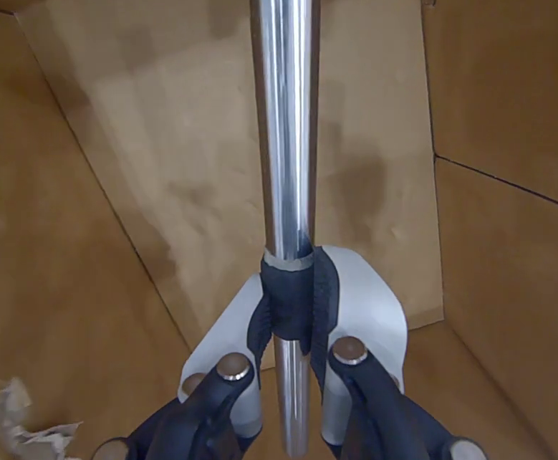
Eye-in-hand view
please estimate depth for the metal rod located at x=283, y=93
A) 191 mm B) 89 mm
B) 89 mm
please estimate depth for the spot at pixel x=27, y=334
A) 560 mm B) 141 mm C) 281 mm D) 71 mm
B) 141 mm
please estimate depth for the spot at pixel x=387, y=269
A) 270 mm B) 387 mm
A) 270 mm
please estimate depth for the spot at pixel x=352, y=213
A) 131 mm B) 252 mm
B) 252 mm
please estimate depth for the spot at pixel x=122, y=283
A) 147 mm B) 96 mm C) 63 mm D) 225 mm
D) 225 mm
please estimate depth for the spot at pixel x=77, y=381
A) 158 mm B) 100 mm
A) 158 mm
The spot at pixel x=92, y=224 is how far from the camera?
A) 125 mm B) 214 mm
B) 214 mm
